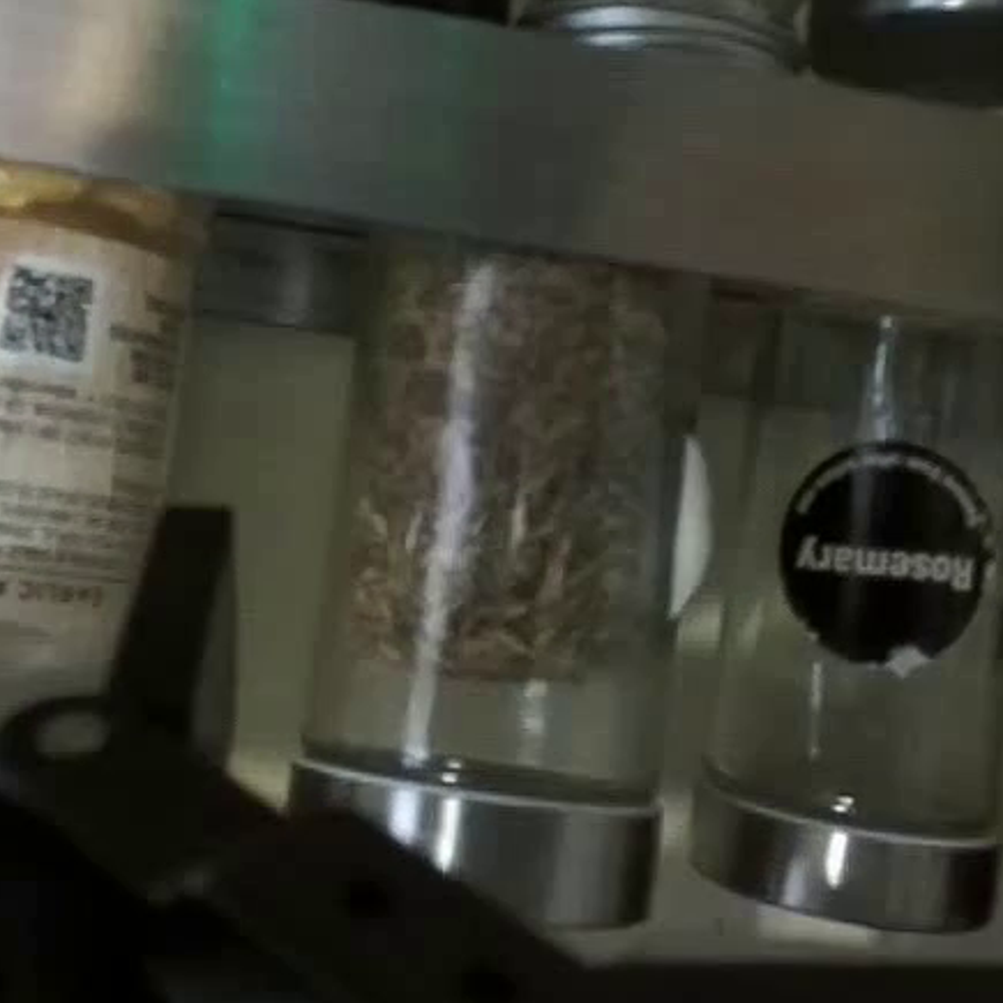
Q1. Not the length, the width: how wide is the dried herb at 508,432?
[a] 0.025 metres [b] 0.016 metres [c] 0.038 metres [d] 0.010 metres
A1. c

